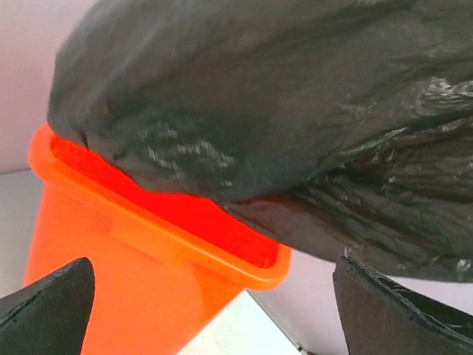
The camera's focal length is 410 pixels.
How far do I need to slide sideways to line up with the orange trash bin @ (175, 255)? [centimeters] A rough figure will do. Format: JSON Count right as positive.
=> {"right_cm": -4}
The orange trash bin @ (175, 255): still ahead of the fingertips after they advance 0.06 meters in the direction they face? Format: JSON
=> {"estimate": true}
